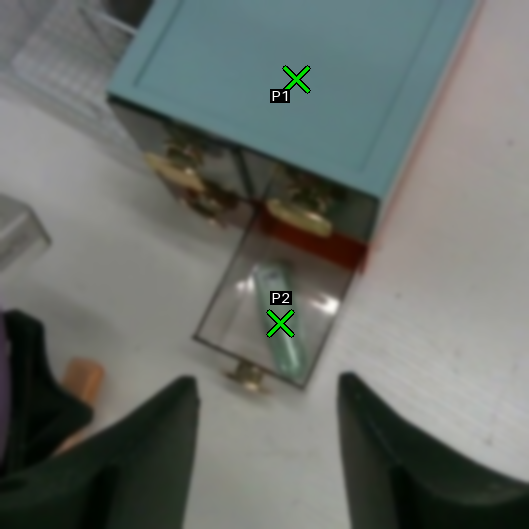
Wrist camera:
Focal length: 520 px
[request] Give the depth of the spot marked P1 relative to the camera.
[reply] 274 mm
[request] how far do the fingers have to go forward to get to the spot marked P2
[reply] 163 mm
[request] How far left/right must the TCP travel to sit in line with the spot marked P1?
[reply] Right by 12 mm
